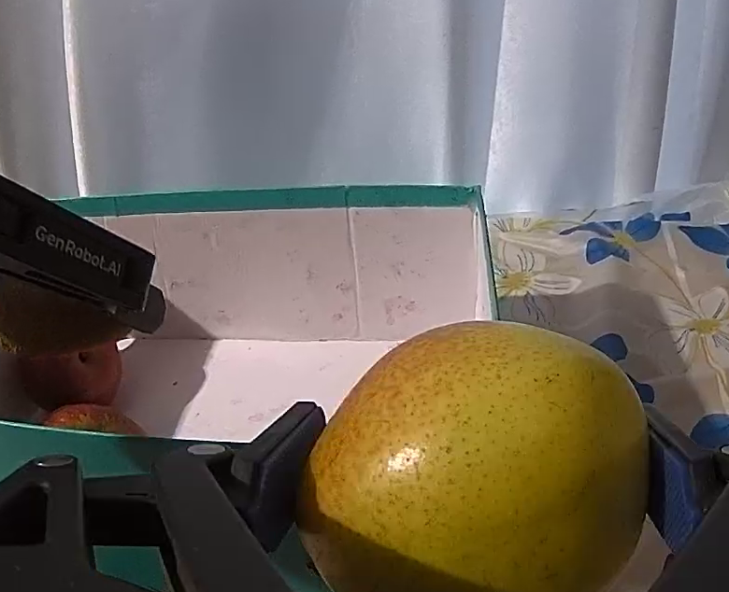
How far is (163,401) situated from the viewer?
414 mm

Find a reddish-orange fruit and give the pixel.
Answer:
(94, 421)

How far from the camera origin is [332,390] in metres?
0.413

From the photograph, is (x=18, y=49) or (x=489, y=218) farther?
(x=489, y=218)

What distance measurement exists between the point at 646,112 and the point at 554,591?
51.7 centimetres

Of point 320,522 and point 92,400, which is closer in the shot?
point 320,522

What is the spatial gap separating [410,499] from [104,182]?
0.499 meters

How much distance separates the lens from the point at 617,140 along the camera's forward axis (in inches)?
21.52

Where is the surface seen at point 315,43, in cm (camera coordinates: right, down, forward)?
(-4.1, -19.0, 50.6)

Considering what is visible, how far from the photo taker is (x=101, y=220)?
1.397 feet

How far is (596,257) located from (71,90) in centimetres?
42.2

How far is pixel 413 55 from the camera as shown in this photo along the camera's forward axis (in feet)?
1.687

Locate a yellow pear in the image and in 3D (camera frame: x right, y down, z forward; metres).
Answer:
(478, 471), at (0.016, 0.025, 0.096)

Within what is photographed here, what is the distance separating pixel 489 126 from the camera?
555 mm

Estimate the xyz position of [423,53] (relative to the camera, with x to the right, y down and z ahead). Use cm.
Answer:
(4.3, -18.6, 51.4)

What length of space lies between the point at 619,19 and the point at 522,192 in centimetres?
16.9

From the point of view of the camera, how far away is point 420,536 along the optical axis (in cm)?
9.7

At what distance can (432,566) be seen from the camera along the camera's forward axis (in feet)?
0.316

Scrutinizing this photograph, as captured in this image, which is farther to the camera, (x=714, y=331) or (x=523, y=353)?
(x=714, y=331)
